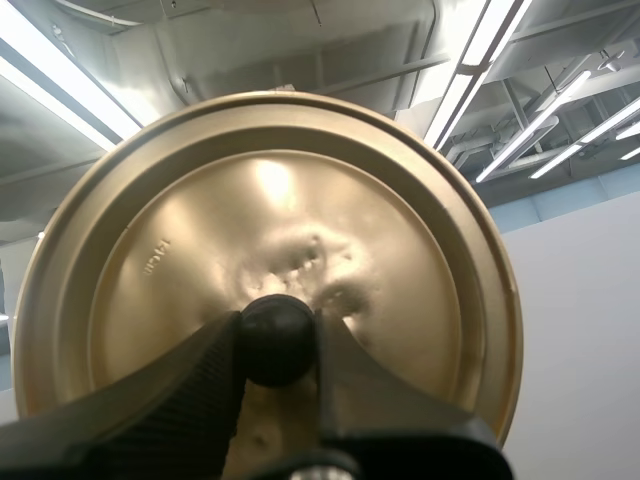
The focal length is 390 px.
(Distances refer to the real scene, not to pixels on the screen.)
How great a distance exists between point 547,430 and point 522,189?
17.353 feet

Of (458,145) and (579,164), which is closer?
(458,145)

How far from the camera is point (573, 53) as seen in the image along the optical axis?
2738 mm

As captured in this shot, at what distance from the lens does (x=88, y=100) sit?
5.681ft

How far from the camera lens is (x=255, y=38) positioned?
6.576 ft

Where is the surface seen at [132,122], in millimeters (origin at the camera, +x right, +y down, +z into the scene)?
(-1010, -605, 2004)

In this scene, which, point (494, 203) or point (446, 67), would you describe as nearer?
point (446, 67)

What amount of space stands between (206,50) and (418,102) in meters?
1.61

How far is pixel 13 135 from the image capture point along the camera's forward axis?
2229 millimetres

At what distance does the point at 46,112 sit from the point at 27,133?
262 millimetres

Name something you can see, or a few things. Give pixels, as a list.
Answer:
- lid (379, 229)

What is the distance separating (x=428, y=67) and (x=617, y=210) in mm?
2158

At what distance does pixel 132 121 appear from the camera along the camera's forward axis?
199.7cm

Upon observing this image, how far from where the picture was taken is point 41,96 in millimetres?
1611

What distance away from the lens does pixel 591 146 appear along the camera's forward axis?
4831 mm

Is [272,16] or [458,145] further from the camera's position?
[458,145]

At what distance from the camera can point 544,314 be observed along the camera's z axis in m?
0.54

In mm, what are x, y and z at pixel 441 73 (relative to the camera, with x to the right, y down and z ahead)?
(763, -1104, 2579)
